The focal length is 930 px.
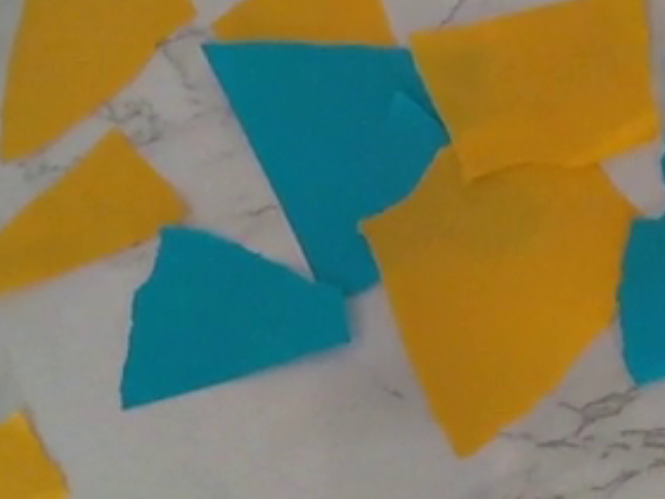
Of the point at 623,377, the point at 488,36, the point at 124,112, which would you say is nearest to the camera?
the point at 623,377

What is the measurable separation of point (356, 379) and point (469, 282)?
0.04m

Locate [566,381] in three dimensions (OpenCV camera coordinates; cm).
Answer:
(5.2, 2.9, 20.1)

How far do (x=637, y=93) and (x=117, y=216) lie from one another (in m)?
0.14

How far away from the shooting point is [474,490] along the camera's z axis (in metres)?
0.20

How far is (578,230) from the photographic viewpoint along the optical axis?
208 mm

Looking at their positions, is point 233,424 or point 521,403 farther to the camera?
point 233,424

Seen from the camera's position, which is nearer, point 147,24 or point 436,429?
point 436,429

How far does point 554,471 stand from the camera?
197 mm

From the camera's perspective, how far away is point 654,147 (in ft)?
0.68

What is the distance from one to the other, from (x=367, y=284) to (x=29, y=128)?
125 millimetres

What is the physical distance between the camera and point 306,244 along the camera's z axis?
238 mm

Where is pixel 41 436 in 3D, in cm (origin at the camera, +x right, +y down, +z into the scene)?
(-7.5, 4.9, 25.7)

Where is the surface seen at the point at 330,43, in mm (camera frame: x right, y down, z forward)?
(0, -56, 252)

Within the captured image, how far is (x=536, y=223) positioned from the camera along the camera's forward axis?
21.3 centimetres

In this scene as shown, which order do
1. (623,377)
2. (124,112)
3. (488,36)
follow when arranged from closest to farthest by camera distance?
(623,377)
(488,36)
(124,112)

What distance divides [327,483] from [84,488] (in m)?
0.07

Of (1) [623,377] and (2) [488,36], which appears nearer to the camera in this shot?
(1) [623,377]

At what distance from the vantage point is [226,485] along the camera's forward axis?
23.0 cm

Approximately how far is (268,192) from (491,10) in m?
0.07

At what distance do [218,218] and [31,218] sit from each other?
2.44 inches

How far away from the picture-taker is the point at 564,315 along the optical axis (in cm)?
20.5

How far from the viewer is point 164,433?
24.1 centimetres
